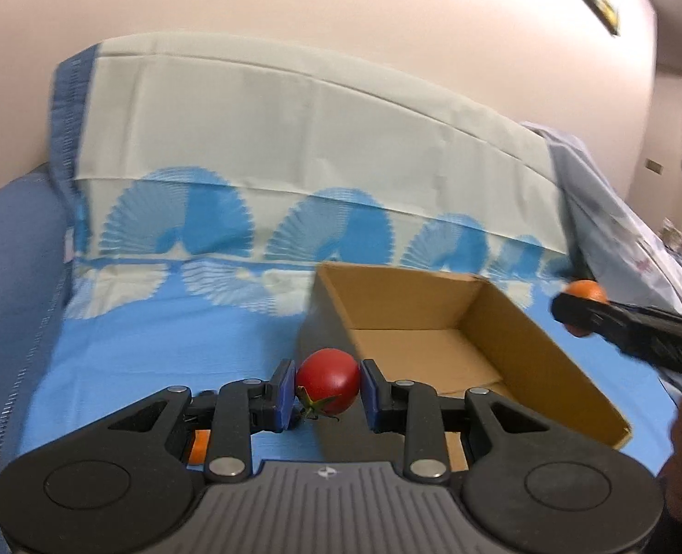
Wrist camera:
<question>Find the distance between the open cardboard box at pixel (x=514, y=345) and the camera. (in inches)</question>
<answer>Roughly 17.8 inches from the viewpoint.</answer>
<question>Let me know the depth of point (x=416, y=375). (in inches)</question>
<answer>Approximately 17.2 inches.</answer>
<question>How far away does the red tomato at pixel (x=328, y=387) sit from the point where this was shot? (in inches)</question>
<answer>About 5.3 inches from the camera.</answer>
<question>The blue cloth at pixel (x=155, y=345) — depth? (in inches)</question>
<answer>Depth: 15.4 inches.</answer>
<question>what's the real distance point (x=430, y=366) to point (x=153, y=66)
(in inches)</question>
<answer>I get 25.7 inches.</answer>
